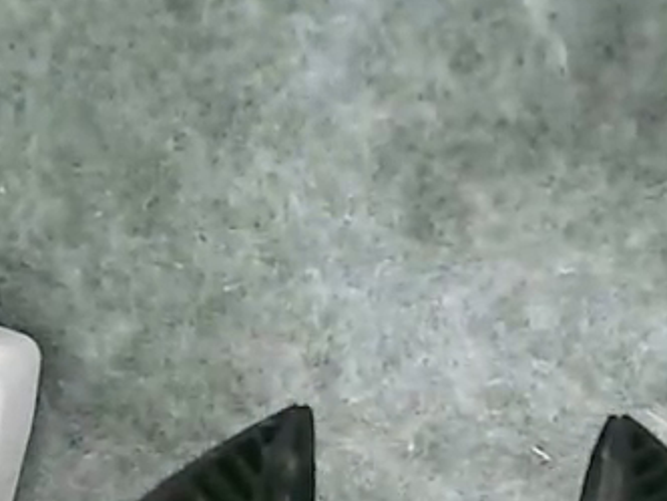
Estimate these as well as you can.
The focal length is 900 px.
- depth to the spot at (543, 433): 16.3 cm
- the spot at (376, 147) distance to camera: 14.6 cm
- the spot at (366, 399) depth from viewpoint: 16.3 cm
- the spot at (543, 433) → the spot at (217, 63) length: 8.6 cm
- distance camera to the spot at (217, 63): 14.3 cm
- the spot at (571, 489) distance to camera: 16.7 cm
